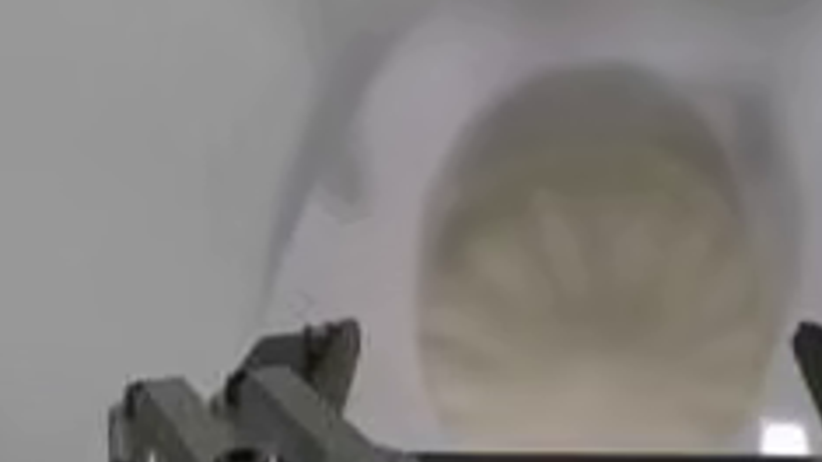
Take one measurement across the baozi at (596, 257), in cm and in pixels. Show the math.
Real span ≈ 8.4 cm
Endpoints: (424, 257), (781, 257)
Span in the image = 781 − 424 = 357 px
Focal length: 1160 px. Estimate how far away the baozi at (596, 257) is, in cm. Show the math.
Distance from the camera = focal length × real span ÷ span in the image = 1160 × 8.4 ÷ 357 = 27.3 cm
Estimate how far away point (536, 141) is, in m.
0.266
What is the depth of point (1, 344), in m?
0.287
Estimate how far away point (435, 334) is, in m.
0.252
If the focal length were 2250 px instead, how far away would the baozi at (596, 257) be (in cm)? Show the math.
Distance from the camera = focal length × real span ÷ span in the image = 2250 × 8.4 ÷ 357 = 52.9 cm
